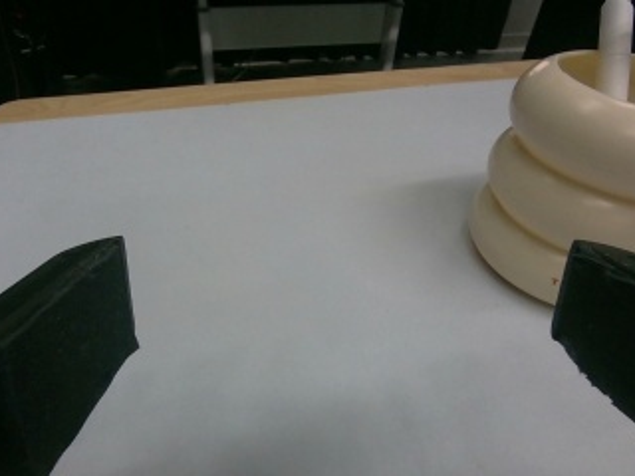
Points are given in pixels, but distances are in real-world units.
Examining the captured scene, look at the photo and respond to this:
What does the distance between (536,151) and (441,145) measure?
0.155m

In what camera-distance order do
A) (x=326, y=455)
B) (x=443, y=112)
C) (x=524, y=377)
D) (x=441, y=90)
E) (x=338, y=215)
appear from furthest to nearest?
(x=441, y=90), (x=443, y=112), (x=338, y=215), (x=524, y=377), (x=326, y=455)

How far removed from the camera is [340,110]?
1.228 feet

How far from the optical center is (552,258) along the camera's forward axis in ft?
0.649

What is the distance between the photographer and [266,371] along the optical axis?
17.7 centimetres

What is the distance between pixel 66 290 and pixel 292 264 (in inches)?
6.32

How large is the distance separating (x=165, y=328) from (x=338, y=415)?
0.084 m

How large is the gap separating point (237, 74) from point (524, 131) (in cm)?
198.9

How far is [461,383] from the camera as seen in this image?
0.590 ft

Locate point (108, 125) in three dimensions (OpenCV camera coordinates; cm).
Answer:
(-16.1, -8.6, 32.5)

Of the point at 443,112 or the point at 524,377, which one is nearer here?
the point at 524,377

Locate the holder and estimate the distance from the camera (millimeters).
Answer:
(606, 179), 168 millimeters

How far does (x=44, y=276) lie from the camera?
0.070m

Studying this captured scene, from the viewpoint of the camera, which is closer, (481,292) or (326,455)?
(326,455)

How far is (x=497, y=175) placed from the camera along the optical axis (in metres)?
0.212

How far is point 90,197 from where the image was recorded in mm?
256

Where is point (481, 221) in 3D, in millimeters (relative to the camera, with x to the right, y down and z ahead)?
(86, -9, 230)

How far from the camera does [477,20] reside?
241.5 cm
